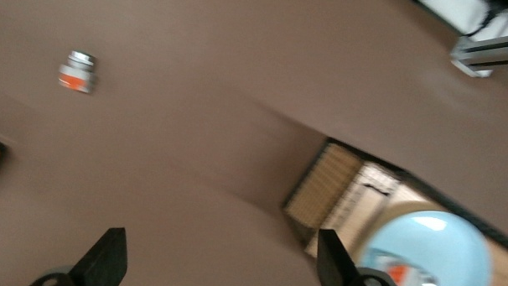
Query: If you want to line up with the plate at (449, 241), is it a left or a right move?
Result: Right, as far as I can tell.
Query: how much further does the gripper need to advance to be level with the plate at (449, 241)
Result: Around 0.261 meters to go.
